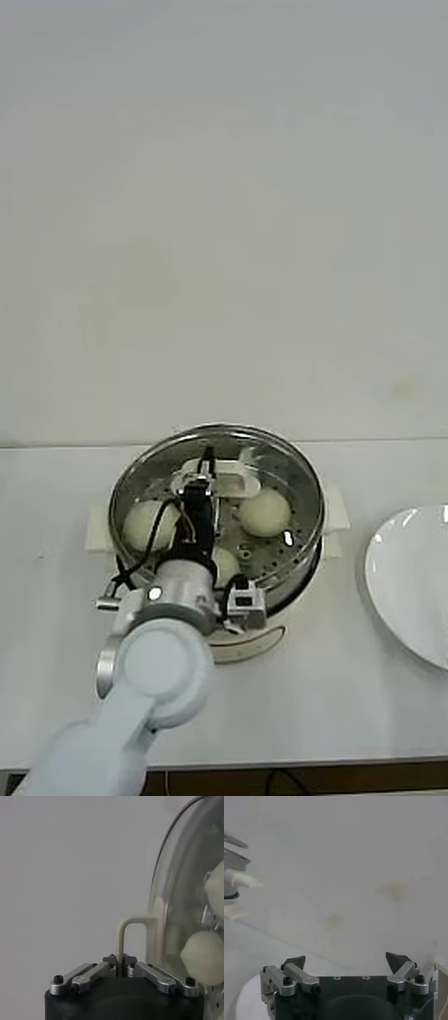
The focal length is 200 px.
Query: Depth reading at the point at x=126, y=856? [centimetres] Just the number.
Result: 52.3
Query: What's the z-distance of the point at x=47, y=882 from the camera? [centimetres] Just the number.
Result: 51.6
Query: From the point at x=34, y=937, how far is the point at x=47, y=882? [centimetres] Just the number.
Result: 14.5
Query: What's the depth of the point at x=26, y=946 in this frame? [centimetres] Just the number.
Result: 51.4
Query: Give me the depth of the point at x=95, y=918. [centimetres] Just the number.
Result: 52.1
Query: From where this photo was taken, how far away is the point at x=34, y=937? [centimetres] Just the number.
Result: 51.6
Query: At what distance from the camera does the point at x=29, y=1008 appear? [centimetres] Just the number.
Result: 50.7
Query: The point at x=29, y=1008 is how far from the point at x=126, y=856? [centimetres] Just the number.
Result: 46.5
